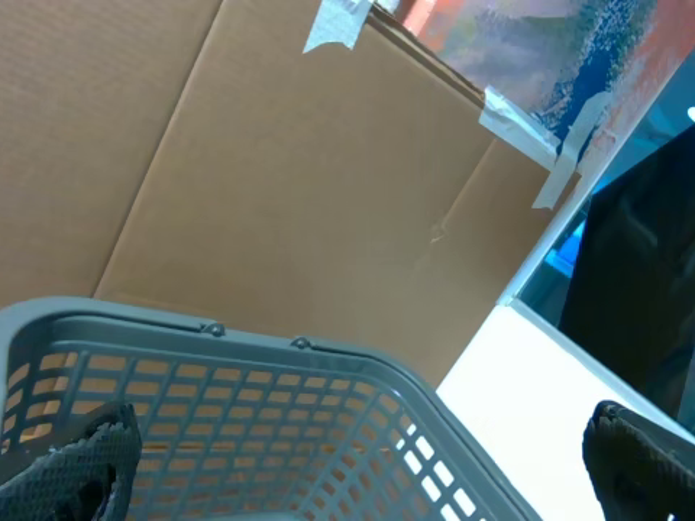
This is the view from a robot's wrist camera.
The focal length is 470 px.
The distance from the camera to pixel [429, 452] is 746 mm.
In the depth comparison of pixel [80, 165] and pixel [687, 333], the closer one is pixel [80, 165].
Looking through the camera, pixel [118, 430] is about 94 mm away.
The segment joining pixel [572, 120] and pixel [687, 333] has a length of 334 mm.
